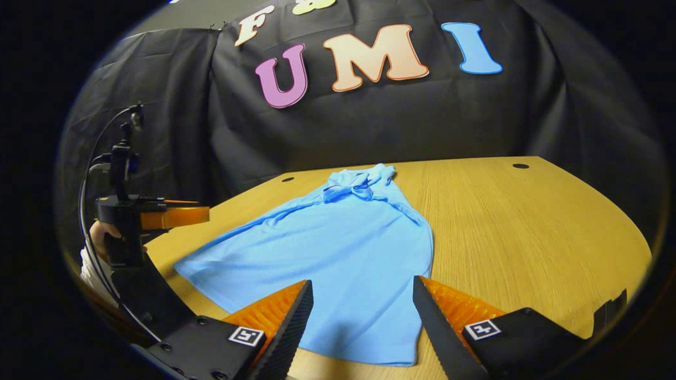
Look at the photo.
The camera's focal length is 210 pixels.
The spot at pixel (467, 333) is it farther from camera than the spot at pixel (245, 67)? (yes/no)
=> no
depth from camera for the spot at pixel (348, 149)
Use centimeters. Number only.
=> 79.4
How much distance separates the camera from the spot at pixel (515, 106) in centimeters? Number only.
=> 46.7
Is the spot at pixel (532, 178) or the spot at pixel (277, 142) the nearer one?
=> spot at pixel (532, 178)
